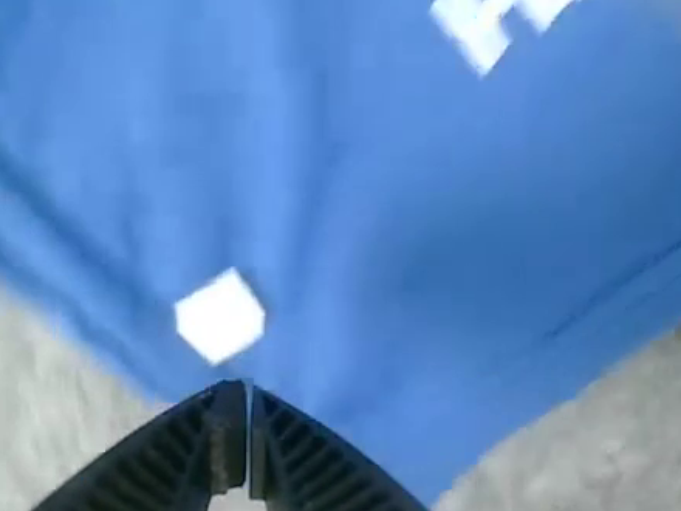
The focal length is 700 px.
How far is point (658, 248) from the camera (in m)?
0.166
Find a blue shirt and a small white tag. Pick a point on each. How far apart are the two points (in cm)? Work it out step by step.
Blue shirt: at (324, 152), depth ≈ 15.9 cm
Small white tag: at (220, 315), depth ≈ 17.3 cm
Difference across the image ≈ 4.5 cm
Depth difference = 17.3 - 15.9 = 1.4 cm
Total distance = √(difference across the image² + depth difference²) = √(4.5² + 1.4²) = 4.7 cm
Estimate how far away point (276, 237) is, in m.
0.165
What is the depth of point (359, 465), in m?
0.109
